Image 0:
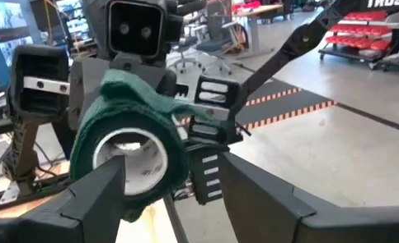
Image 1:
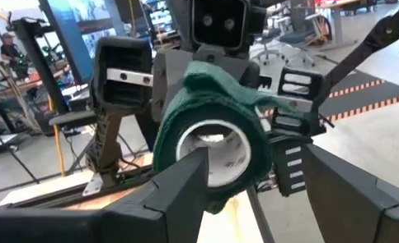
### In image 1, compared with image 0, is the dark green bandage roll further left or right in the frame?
Right.

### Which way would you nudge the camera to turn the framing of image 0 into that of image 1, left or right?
Left.

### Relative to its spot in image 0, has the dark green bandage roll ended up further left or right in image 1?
Right.

